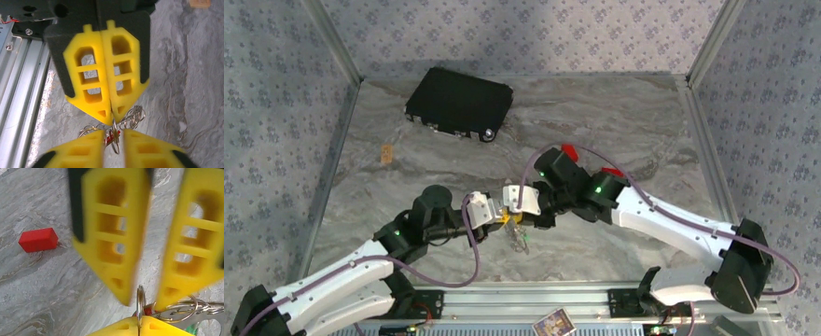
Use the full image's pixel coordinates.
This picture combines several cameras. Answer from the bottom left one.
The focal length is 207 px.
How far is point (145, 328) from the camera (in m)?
0.078
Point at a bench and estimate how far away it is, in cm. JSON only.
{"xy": [27, 298], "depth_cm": 32.3}
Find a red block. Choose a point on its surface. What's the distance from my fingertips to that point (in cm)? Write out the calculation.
Where the fingertips would meet: pixel (137, 328), depth ~ 9.3 cm
Red block: pixel (38, 239), depth ~ 37.1 cm
Ahead = object depth - fingertip depth = 37.1 - 9.3 = 27.8 cm
Right of the fingertips ~ -17.5 cm
Down from the fingertips ~ -5.6 cm
Distance = sqrt(ahead**2 + right**2 + down**2) = sqrt(27.8**2 + (-17.5)**2 + (-5.6)**2) = 33.3 cm
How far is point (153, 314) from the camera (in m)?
0.101
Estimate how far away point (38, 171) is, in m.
0.633
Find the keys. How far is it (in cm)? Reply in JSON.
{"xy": [147, 310], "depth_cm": 9.9}
